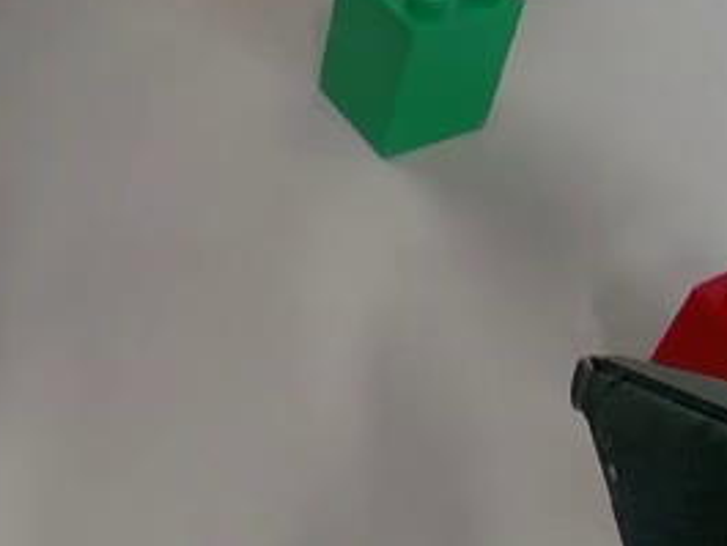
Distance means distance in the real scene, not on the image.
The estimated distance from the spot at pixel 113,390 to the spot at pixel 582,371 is 124 mm.
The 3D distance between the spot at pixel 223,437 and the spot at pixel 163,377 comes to 19 mm.
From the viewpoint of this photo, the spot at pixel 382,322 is 237 mm away.
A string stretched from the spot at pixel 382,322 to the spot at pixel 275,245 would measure 31 mm.
